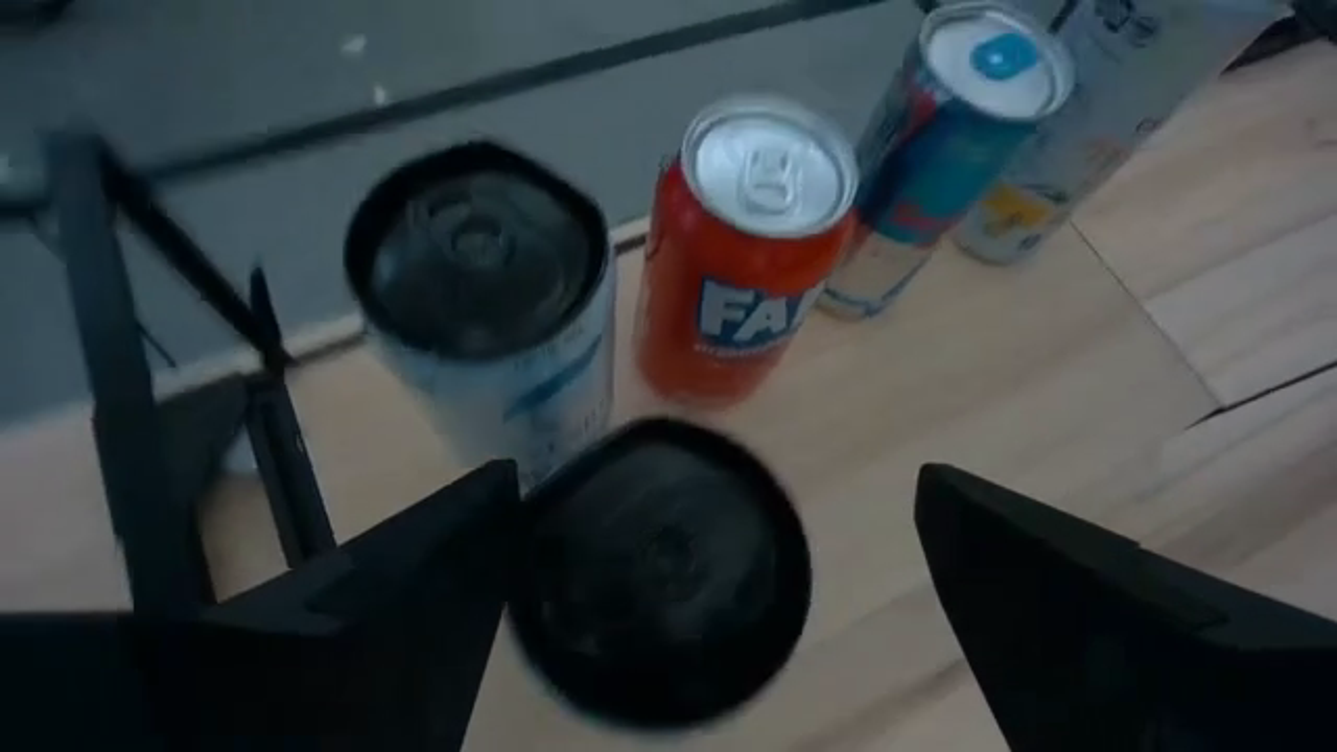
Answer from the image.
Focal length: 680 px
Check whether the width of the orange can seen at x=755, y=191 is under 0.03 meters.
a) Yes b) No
b) No
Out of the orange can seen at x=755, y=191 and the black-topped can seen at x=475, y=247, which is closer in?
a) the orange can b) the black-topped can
b) the black-topped can
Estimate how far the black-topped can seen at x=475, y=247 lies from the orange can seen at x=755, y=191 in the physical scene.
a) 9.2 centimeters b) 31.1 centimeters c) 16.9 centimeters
a) 9.2 centimeters
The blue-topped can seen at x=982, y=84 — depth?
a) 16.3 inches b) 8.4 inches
b) 8.4 inches
